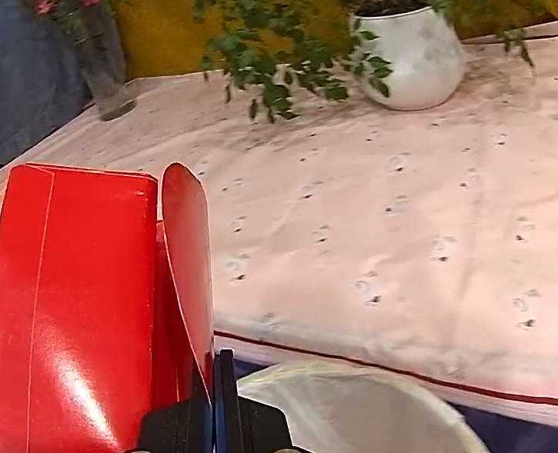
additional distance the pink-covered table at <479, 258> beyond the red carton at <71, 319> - 251 mm
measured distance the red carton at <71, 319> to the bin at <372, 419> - 291 mm
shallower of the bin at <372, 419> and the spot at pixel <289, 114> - the bin at <372, 419>
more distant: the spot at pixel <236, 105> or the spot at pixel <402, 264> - the spot at pixel <236, 105>
